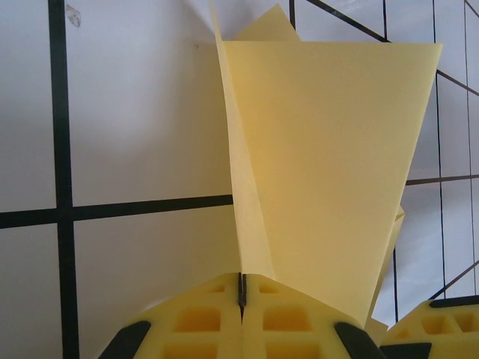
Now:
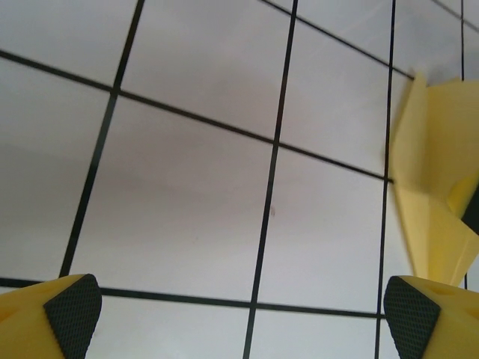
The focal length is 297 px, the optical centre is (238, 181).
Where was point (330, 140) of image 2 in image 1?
out of view
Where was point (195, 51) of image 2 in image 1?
out of view
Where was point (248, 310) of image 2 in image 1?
[53, 225]
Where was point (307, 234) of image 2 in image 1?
[166, 69]
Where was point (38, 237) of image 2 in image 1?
out of view
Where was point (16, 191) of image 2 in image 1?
out of view
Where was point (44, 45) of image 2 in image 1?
out of view
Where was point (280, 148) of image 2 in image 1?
out of view
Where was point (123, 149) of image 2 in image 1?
out of view
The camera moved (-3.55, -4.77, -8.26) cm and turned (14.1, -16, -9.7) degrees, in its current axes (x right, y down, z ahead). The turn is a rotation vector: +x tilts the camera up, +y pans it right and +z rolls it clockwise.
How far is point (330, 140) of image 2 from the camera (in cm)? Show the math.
Match in image 1: out of view, so can't triangulate
Depth ≈ 21.1 cm
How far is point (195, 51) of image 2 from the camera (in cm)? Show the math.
Match in image 1: out of view, so can't triangulate
Depth ≈ 17.8 cm
